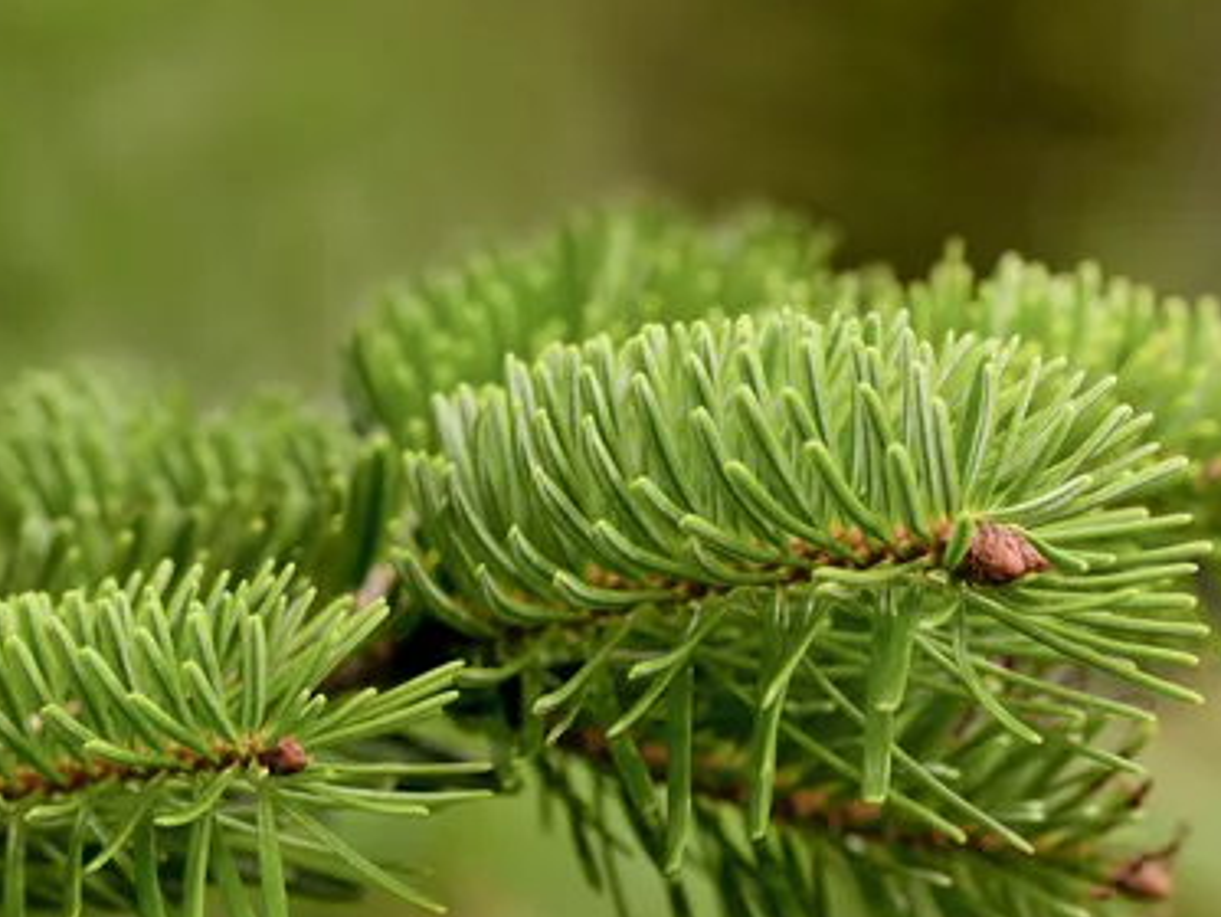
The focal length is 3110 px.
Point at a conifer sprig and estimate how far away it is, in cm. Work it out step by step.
Pixel: (800, 532)
Opposite edges: (414, 512), (1193, 551)
Apparent size = sqrt((1193 - 414)^2 + (551 - 512)^2) = 780 px
True size ≈ 7.5 cm
Depth = focal length * true size / apparent size = 3110 * 7.5 / 780 = 29.9 cm
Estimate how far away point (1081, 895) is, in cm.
34.6
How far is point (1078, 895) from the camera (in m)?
0.346
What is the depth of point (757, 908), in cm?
35.3
